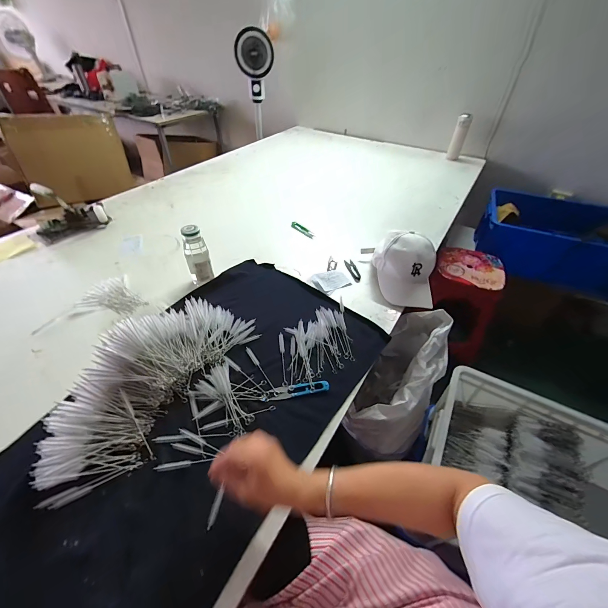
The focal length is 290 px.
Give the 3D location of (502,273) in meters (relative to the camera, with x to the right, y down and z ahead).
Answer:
(0.750, -0.116, 1.091)

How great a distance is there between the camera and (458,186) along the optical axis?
114.8 cm

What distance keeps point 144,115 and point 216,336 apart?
1748mm

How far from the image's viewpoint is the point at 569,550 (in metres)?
0.222

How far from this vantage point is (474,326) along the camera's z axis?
128.6 centimetres

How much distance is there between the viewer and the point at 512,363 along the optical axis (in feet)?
4.215

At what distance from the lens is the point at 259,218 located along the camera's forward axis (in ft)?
3.318

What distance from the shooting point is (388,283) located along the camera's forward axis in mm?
781

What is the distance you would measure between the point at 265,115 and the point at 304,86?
0.293 metres

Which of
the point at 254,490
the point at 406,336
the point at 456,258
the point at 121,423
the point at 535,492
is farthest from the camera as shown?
the point at 456,258

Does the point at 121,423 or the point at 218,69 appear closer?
the point at 121,423

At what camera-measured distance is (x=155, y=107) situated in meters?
1.732

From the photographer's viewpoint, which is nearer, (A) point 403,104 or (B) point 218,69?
(A) point 403,104

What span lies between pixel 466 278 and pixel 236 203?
0.905 meters

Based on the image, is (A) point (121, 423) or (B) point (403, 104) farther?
(B) point (403, 104)

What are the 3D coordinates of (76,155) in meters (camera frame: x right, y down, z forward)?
(-1.209, -0.789, 1.534)

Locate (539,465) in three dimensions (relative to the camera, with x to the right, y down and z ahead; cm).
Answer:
(55.2, 37.7, 67.6)

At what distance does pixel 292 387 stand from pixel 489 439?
565 mm

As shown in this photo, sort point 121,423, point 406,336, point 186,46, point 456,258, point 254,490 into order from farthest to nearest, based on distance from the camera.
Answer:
point 186,46 → point 456,258 → point 406,336 → point 121,423 → point 254,490

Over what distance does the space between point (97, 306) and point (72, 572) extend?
516mm

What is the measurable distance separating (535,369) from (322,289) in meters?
1.081

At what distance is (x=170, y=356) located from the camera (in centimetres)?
54.9

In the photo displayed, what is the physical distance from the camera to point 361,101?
1523 millimetres
